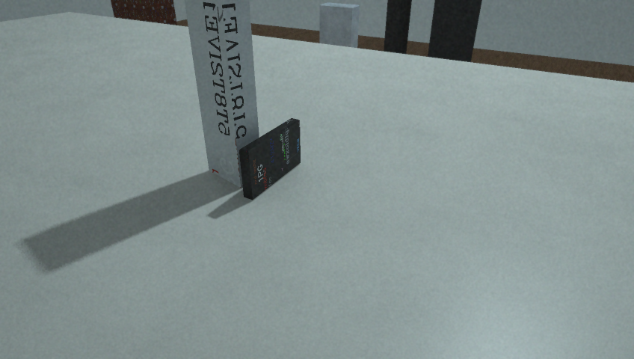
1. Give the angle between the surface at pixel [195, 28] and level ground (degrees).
90°
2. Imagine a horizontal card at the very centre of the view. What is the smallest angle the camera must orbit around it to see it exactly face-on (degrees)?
60°
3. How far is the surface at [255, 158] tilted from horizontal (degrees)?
90°
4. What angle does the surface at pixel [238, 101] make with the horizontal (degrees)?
90°
